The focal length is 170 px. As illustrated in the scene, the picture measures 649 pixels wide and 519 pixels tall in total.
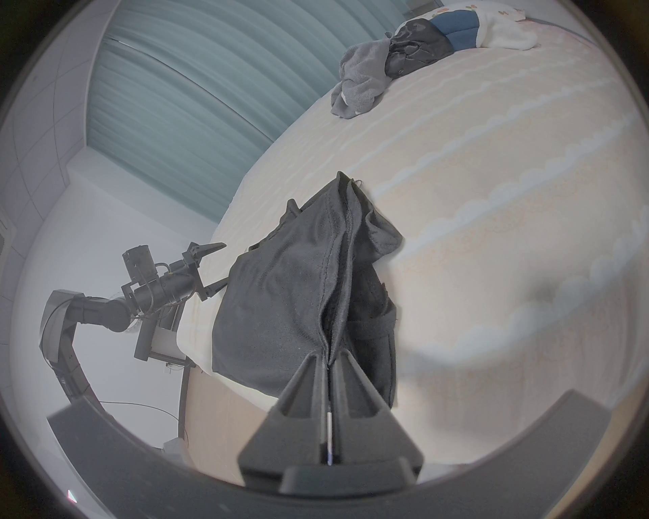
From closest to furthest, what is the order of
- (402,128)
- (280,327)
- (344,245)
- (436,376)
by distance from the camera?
(436,376)
(344,245)
(280,327)
(402,128)

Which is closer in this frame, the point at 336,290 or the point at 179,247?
the point at 336,290

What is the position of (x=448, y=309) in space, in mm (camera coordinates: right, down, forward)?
(70, 28, 85)

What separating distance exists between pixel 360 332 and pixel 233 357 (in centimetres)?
18.1

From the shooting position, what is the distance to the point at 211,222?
2333 millimetres

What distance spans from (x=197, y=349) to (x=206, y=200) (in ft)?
7.575

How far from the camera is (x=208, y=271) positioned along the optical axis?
62.7 cm

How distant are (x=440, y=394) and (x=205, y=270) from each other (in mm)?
845

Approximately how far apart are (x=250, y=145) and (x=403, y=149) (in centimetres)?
180.6

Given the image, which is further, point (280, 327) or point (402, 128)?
point (402, 128)

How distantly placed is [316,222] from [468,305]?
0.145 m

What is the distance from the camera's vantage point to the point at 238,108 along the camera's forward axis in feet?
3.679

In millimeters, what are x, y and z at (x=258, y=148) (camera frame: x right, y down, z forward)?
(-639, -1093, 1478)

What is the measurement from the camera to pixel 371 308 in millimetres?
109

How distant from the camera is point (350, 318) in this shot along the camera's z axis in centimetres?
11.0

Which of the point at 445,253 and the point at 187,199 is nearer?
the point at 445,253

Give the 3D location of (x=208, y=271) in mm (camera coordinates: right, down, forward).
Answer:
(-472, 46, 635)

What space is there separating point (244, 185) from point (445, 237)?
1.167 meters

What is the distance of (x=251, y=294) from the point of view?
0.217 metres

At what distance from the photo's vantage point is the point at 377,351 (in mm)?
96

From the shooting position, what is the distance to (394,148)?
17.7 centimetres

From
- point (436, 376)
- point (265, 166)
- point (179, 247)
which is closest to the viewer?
point (436, 376)

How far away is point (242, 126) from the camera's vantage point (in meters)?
1.275
